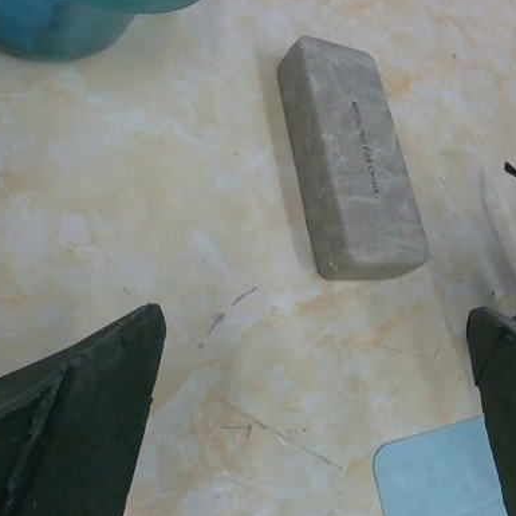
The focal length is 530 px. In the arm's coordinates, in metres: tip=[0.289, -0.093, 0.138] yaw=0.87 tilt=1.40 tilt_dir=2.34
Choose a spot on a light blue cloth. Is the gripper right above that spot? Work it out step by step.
Light blue cloth: pixel (437, 480)
Where the gripper would land: (185, 406)
Error right in the image ≈ 0.158 m
Error up in the image ≈ -0.023 m
Image right, in the arm's axes = (cos(yaw), sin(yaw)) = (cos(0.87), sin(0.87)) = (0.645, 0.764)
Image up, in the arm's axes = (-sin(yaw), cos(yaw)) = (-0.764, 0.645)
Move = error right × image right + error up × image up = 0.158 × (0.645, 0.764) + (-0.023) × (-0.764, 0.645) = (0.119, 0.106) m
New position = tip + move = (0.289, -0.093) + (0.119, 0.106) = (0.408, 0.013) m
Length of the move = √(0.119² + 0.106²) = 0.159 m
Lined up (within 0.02 m)? 0.159 ≥ 0.02, so no
